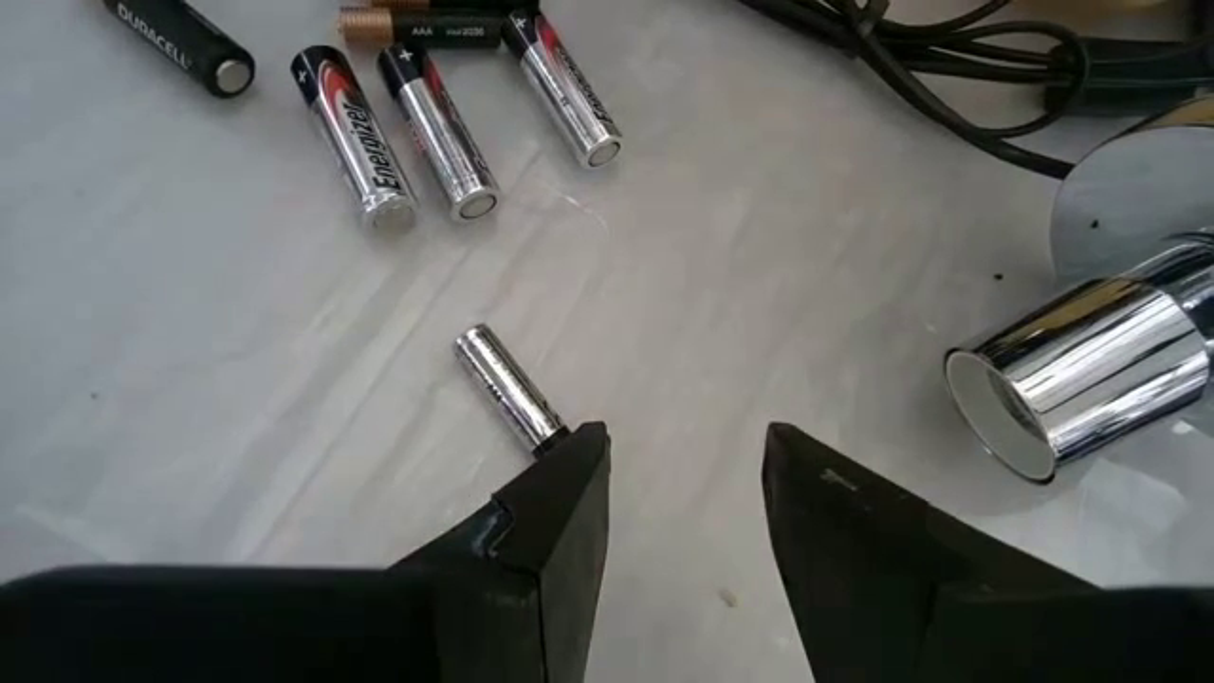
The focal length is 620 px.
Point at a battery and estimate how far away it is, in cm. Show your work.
Location: (327, 82)
Edges: (311, 48), (397, 226)
Apparent span = sqrt((397 - 311)^2 + (226 - 48)^2) = 198 px
Real span ≈ 4.9 cm
Distance = focal length * real span / apparent span = 620 * 4.9 / 198 = 15.3 cm
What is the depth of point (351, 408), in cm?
13.6
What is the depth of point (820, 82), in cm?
21.1
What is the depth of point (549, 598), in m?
0.063
